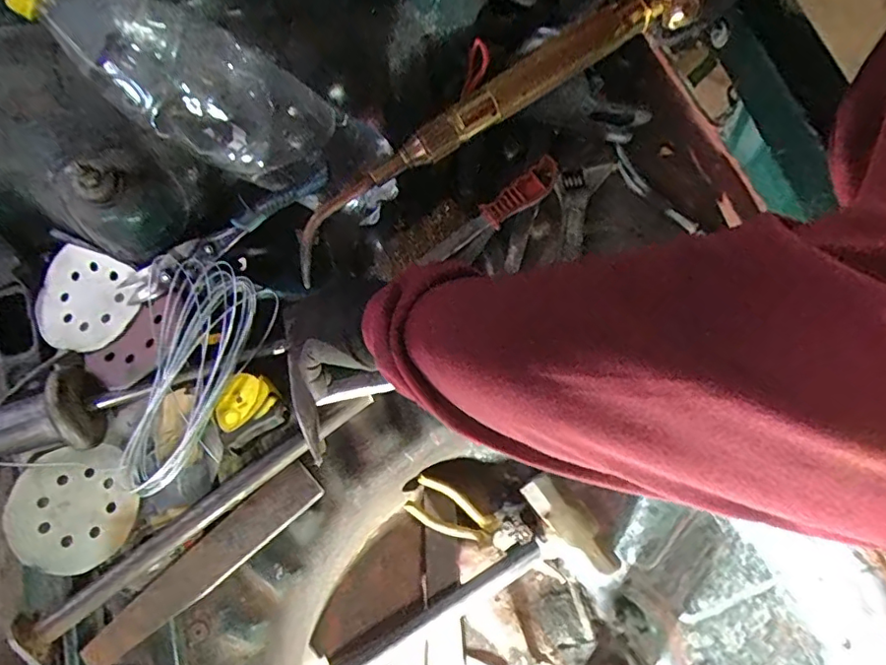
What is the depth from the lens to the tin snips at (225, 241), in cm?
54.4
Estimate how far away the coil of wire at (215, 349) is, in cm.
53.4
